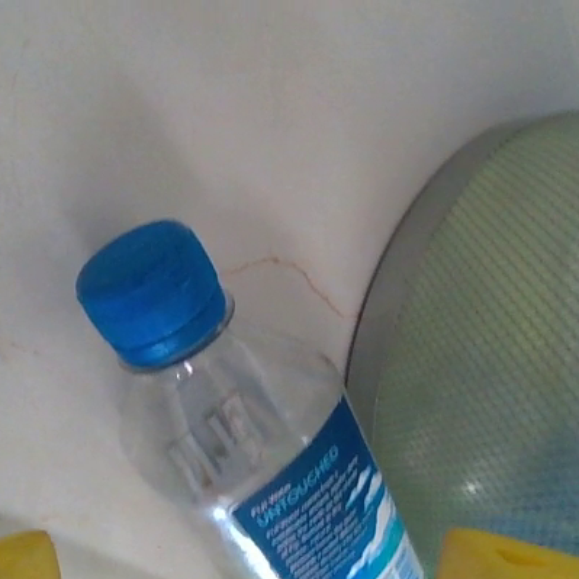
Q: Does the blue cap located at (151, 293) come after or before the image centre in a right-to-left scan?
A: after
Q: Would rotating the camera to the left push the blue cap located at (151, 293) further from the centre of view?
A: no
